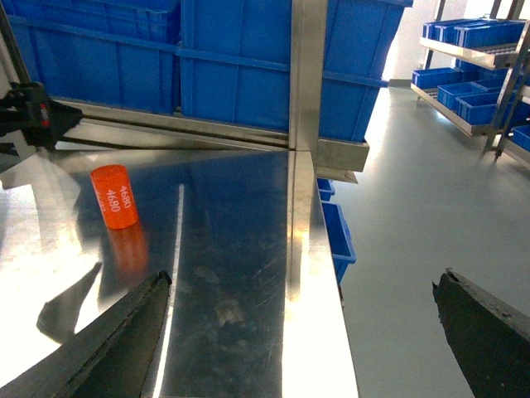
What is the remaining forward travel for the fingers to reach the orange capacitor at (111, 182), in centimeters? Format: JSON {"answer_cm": 32.3}
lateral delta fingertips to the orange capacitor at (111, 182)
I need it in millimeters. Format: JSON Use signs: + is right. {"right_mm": -228}
